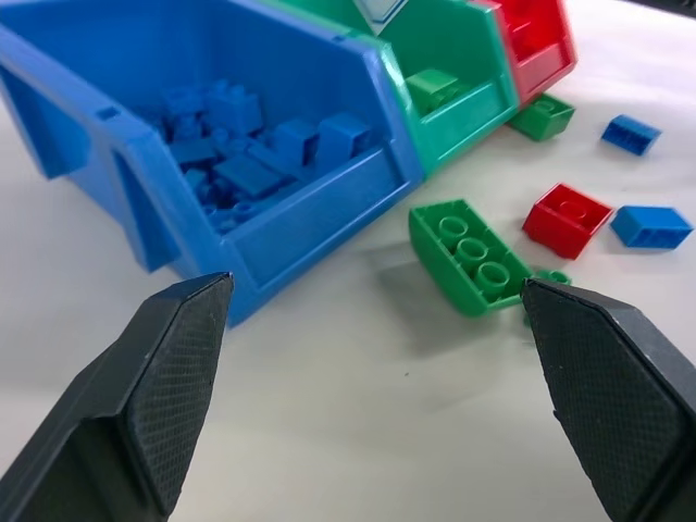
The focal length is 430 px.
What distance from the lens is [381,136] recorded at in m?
0.203

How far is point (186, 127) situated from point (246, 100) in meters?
0.042

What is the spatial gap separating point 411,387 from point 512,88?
0.202 meters

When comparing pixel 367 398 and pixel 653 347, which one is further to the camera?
pixel 367 398

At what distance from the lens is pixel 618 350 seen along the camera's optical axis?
0.068 meters

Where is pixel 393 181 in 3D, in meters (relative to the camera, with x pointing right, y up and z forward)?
(0.022, 0.039, 0.203)

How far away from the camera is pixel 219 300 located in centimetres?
9.4

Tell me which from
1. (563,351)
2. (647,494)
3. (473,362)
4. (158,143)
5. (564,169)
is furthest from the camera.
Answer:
(564,169)

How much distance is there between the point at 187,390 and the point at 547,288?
7.5 cm

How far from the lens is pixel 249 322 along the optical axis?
0.608ft

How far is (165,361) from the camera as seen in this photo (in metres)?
0.066

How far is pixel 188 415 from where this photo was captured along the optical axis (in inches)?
2.90

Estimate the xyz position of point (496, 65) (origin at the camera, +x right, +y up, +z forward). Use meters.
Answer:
(0.091, 0.120, 0.259)

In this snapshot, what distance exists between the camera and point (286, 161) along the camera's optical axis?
0.234 meters

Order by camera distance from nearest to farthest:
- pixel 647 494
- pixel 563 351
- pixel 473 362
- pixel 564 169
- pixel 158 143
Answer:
pixel 647 494
pixel 563 351
pixel 158 143
pixel 473 362
pixel 564 169

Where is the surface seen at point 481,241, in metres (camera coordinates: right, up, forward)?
(0.064, 0.010, 0.205)

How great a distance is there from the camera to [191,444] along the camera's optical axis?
0.250 ft

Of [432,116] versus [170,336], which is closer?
[170,336]

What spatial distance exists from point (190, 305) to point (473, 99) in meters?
0.222

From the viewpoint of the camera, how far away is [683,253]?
24.1cm

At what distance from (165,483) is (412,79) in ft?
0.771

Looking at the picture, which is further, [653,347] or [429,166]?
[429,166]

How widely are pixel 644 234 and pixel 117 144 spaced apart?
25.5 cm
